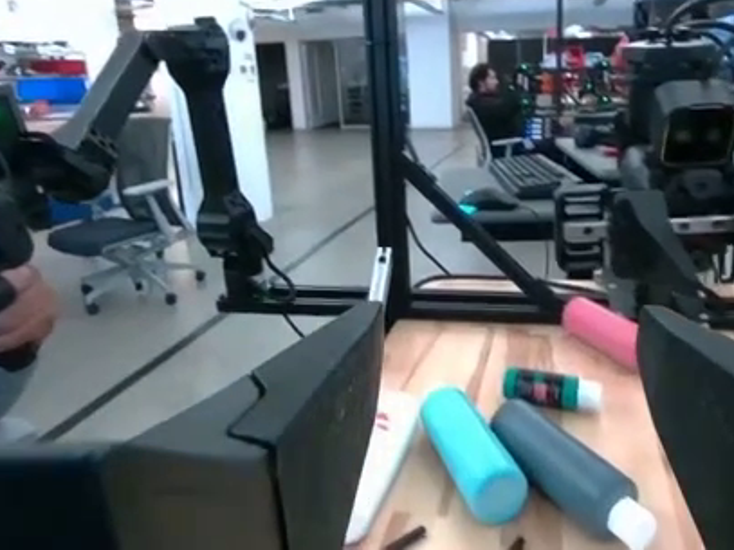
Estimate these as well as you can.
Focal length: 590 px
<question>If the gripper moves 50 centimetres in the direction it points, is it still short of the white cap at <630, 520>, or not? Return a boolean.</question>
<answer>False</answer>
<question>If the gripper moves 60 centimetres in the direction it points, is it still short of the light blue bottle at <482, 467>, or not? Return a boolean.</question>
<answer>False</answer>
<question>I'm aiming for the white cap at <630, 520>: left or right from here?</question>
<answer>Right, I think.</answer>
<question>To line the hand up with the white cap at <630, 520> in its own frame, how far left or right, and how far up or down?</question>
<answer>The sideways and vertical offset from the gripper's axis to the white cap at <630, 520> is 11.0 centimetres to the right and 27.6 centimetres down.</answer>
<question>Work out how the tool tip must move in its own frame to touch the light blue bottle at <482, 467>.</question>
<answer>Go 0.9 centimetres to the right, 27.6 centimetres down and 26.1 centimetres forward.</answer>
